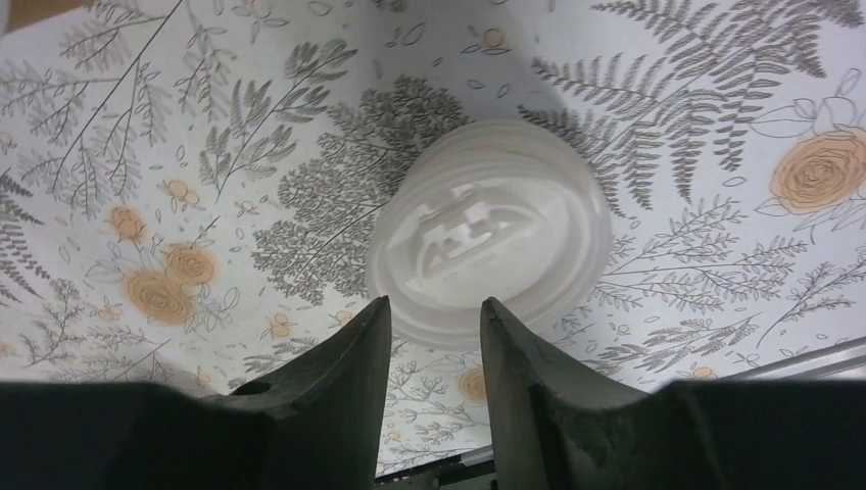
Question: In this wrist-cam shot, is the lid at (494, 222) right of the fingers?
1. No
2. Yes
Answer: 2.

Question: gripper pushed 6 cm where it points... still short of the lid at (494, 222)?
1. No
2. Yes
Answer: 1.

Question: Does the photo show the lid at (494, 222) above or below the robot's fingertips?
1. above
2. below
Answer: 1.

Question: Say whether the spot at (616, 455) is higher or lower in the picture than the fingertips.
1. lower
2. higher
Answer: 1.

